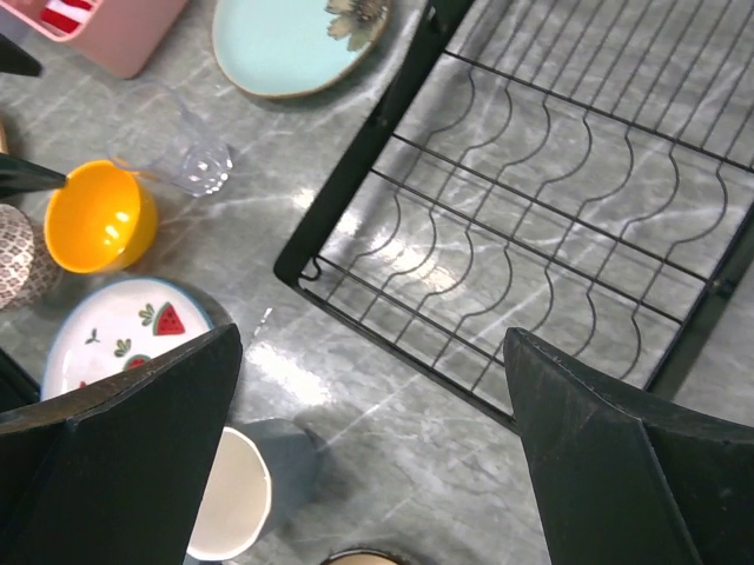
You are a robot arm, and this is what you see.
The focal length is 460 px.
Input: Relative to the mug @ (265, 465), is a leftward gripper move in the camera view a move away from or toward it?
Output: toward
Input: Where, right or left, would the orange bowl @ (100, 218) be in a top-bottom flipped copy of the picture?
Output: left
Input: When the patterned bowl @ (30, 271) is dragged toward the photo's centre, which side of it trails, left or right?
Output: left
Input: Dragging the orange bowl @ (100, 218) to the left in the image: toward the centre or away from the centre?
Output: away from the centre
